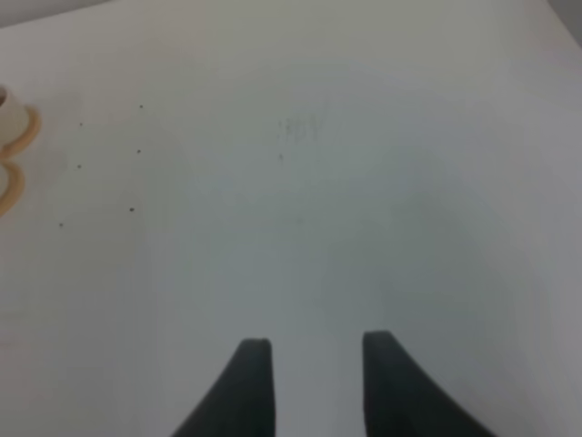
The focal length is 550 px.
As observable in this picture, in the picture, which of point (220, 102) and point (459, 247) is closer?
point (459, 247)

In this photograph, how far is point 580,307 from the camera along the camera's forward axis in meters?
0.296

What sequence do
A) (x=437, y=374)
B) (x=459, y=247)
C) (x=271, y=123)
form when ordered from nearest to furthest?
(x=437, y=374) < (x=459, y=247) < (x=271, y=123)

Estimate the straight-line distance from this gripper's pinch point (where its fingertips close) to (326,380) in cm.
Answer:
18.0

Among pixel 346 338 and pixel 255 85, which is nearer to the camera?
pixel 346 338

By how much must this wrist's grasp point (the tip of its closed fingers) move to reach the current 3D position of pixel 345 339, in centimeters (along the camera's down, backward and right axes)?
(3.4, -18.4, 2.6)

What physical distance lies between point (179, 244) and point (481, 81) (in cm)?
25.0

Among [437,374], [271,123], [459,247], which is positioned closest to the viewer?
[437,374]

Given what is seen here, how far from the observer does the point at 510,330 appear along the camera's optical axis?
0.964ft

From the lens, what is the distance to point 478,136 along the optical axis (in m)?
0.378

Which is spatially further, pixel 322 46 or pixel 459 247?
pixel 322 46

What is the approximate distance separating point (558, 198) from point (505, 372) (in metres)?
0.121

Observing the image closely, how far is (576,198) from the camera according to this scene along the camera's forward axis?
337 mm

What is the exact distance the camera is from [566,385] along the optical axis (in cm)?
27.3

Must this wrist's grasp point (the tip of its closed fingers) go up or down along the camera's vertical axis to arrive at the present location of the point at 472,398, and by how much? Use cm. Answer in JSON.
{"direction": "down", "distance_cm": 5.7}

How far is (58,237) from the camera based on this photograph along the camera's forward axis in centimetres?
38.2

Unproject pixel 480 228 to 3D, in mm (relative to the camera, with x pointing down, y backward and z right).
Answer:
(4, -335, 116)

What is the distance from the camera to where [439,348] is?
29.3cm

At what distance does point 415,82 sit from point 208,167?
170 millimetres

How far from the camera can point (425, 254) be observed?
32.9 cm

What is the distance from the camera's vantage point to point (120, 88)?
472mm

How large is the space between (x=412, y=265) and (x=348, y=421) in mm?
99

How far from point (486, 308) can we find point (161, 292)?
19.2 centimetres

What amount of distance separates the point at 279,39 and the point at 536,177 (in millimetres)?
246

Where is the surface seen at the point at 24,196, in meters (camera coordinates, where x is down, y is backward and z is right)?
(-0.019, -0.411, -0.197)

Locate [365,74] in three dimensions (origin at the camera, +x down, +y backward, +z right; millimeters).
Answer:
(-116, -434, 60)

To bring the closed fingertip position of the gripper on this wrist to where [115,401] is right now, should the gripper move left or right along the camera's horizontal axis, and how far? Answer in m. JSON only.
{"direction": "left", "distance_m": 0.099}
